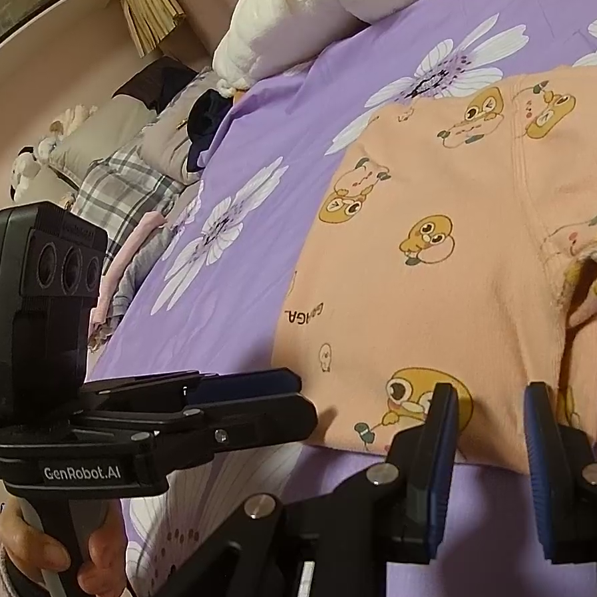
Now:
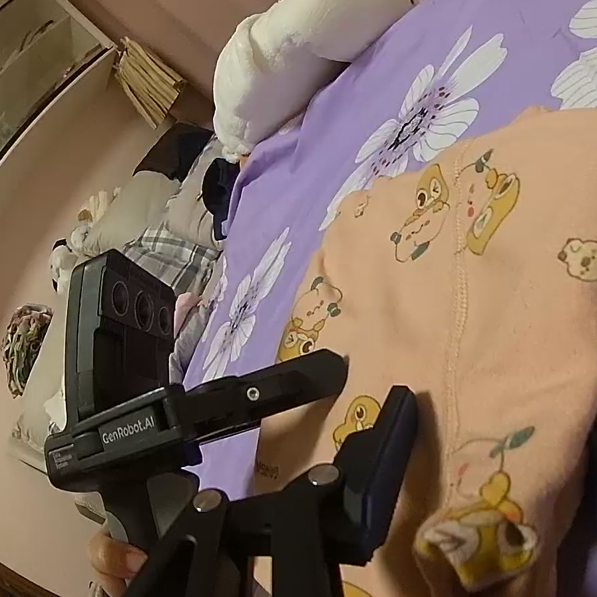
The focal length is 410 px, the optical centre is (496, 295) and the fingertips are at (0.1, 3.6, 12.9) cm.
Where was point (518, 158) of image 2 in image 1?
[570, 87]
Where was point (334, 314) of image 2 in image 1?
[384, 179]
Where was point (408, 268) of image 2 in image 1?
[463, 150]
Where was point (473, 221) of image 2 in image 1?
[534, 118]
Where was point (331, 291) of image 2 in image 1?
[377, 167]
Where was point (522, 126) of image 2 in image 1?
[571, 68]
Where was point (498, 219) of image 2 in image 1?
[558, 118]
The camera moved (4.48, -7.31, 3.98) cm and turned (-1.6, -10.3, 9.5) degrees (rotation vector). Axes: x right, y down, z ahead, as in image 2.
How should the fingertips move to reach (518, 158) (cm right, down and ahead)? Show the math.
Same point in image 1: (570, 87)
Lens distortion: too large to triangulate
Estimated depth ~ 13.9 cm
Right of the camera ~ 0.8 cm
Down from the camera ~ -4.8 cm
From the fingertips = (right, down, depth) - fingertips = (0.8, -4.8, 13.9) - (0.1, 3.6, 12.9) = (0.7, -8.4, 1.0) cm
Would closing now pinch that exact spot? no
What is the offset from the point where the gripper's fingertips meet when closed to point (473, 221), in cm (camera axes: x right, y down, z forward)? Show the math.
Same point in image 1: (534, 118)
Lens distortion: too large to triangulate
Estimated depth ~ 14.3 cm
Right of the camera = (x - centre x) * depth / focal length = (473 - 496) * 14.3 / 410 = -0.8 cm
Down from the camera = (y - centre y) * depth / focal length = (221 - 295) * 14.3 / 410 = -2.6 cm
From the fingertips = (right, down, depth) - fingertips = (-0.8, -2.6, 14.3) - (0.1, 3.6, 12.9) = (-0.9, -6.2, 1.4) cm
Would closing now pinch that exact spot? no
